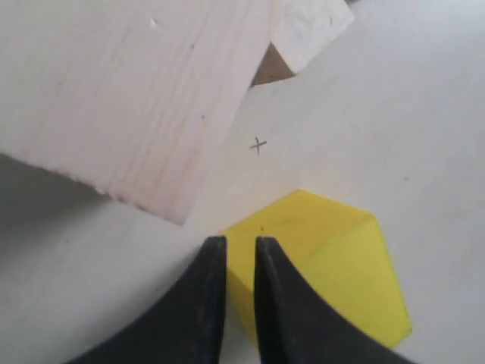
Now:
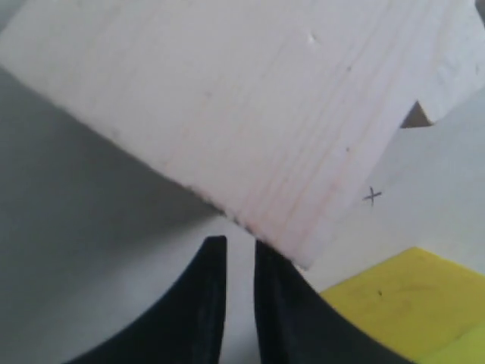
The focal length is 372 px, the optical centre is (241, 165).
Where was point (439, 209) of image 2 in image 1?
[319, 154]
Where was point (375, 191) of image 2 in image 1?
[260, 140]
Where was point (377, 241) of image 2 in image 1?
[265, 186]
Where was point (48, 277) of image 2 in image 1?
out of view
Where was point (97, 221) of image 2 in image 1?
out of view
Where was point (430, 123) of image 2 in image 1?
[293, 75]
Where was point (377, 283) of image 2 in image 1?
[262, 221]
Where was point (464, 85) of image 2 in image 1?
[320, 37]
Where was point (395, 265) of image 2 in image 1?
[280, 205]
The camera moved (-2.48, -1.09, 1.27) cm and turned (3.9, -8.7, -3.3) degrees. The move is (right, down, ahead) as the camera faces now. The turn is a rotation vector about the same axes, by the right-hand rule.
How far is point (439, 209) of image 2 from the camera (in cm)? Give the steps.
Same point in image 1: (319, 154)
Lens distortion: small
Without the rotation = (319, 154) rotated by (-3.9, 8.7, 3.3) degrees = (380, 186)
Parallax in x = 380 − 439 = -59 px
Pixels from centre = 380 − 241 = 139 px
Depth = (focal length × move right − pixels from centre × move ahead) / parallax = (372 × (-2.48) − 139 × 1.27) / (-59) = (-922.56 − 176.53) / (-59) = -1099.09 / (-59) = 18.6 cm
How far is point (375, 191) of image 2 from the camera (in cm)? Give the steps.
Same point in image 1: (260, 140)
Lens distortion: small
Without the rotation = (260, 140) rotated by (-3.9, 8.7, 3.3) degrees = (318, 168)
Parallax in x = 318 − 375 = -57 px
Pixels from centre = 318 − 241 = 77 px
Depth = (focal length × move right − pixels from centre × move ahead) / parallax = (372 × (-2.48) − 77 × 1.27) / (-57) = (-922.56 − 97.79) / (-57) = -1020.35 / (-57) = 17.9 cm
